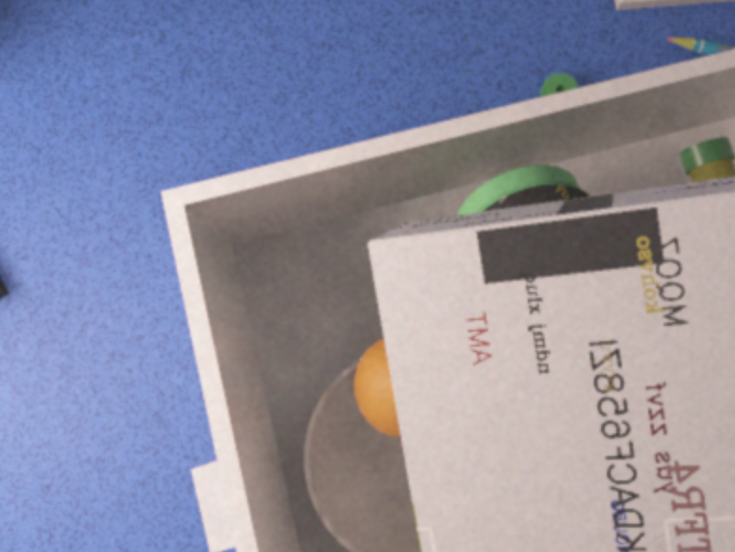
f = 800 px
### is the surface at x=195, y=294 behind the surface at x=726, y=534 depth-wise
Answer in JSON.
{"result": true}

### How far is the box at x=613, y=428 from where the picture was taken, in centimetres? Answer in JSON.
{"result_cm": 32.0}

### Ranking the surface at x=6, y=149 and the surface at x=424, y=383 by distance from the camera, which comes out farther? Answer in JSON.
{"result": "surface at x=6, y=149"}

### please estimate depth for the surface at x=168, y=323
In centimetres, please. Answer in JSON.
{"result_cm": 53.1}

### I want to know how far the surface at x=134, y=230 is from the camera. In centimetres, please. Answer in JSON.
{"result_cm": 54.0}

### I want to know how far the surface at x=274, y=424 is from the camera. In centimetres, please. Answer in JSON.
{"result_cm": 51.5}

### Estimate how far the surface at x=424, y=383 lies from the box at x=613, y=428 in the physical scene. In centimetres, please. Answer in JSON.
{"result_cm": 7.9}

